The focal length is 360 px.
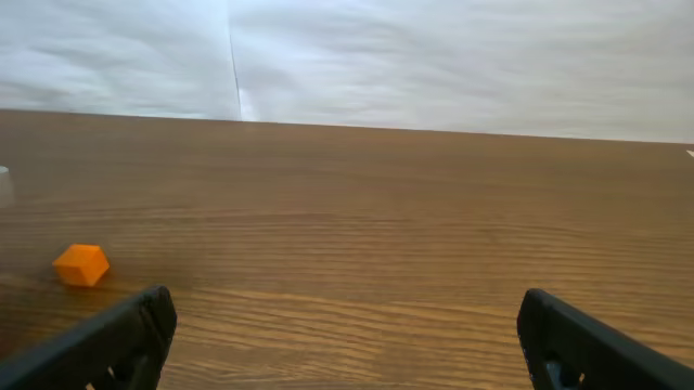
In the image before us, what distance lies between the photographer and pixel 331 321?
0.295 m

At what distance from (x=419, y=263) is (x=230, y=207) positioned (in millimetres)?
230

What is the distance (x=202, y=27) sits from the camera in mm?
563

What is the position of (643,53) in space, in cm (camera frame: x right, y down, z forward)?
(44.6, -21.7, 52.8)

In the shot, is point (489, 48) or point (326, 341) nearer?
point (326, 341)

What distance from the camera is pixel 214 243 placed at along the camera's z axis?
0.374 metres

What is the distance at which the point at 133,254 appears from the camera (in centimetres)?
35.7

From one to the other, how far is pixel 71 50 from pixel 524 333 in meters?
0.779

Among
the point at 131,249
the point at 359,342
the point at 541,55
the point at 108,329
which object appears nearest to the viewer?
the point at 108,329

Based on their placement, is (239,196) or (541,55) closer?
(239,196)

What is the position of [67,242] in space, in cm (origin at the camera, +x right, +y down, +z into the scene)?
(-29.1, 4.6, 37.0)

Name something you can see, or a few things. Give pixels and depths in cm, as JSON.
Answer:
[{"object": "white wall", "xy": [434, 65], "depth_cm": 56.5}, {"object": "orange cube", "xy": [82, 265], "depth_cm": 31.2}]

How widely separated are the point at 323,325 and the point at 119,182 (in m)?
0.356

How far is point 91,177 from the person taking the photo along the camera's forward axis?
1.568 feet

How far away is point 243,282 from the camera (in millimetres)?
330

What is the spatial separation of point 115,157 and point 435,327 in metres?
0.505

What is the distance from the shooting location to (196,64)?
0.597m

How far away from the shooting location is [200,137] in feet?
1.925
